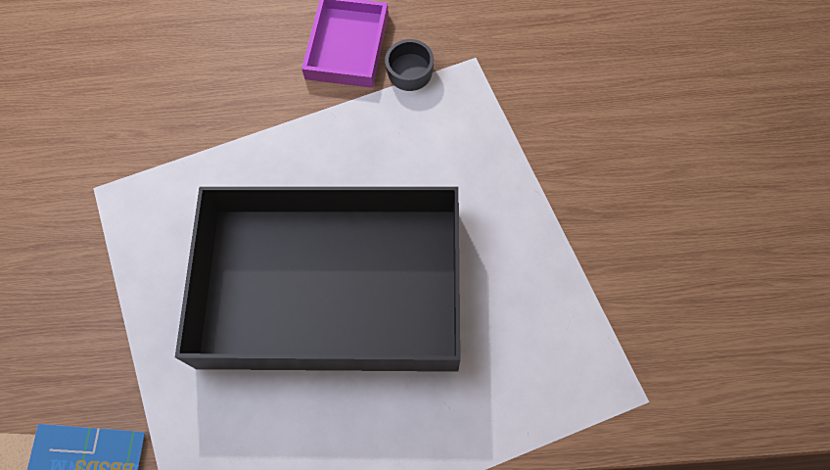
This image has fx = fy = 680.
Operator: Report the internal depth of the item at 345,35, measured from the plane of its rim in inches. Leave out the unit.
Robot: 0.6
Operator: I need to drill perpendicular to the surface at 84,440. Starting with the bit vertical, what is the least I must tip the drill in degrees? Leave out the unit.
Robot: 24
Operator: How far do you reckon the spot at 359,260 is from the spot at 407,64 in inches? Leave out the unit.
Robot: 9.6
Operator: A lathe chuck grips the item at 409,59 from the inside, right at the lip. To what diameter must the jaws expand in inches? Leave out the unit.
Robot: 1.8
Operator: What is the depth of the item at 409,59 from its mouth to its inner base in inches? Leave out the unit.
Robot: 0.8
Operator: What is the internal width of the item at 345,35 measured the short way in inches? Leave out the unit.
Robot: 2.8
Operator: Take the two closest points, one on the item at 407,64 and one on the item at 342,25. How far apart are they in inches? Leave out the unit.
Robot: 0.5
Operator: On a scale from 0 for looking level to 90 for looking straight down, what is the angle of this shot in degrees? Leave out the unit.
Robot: 68
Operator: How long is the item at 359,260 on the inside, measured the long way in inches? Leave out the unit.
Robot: 9.8
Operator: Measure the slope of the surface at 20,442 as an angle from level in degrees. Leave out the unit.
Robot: 0
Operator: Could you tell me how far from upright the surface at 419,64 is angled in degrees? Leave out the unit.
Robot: 89
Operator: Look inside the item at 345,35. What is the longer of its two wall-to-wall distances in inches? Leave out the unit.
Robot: 3.7
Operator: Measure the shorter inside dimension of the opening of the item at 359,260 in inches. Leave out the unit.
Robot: 6.4
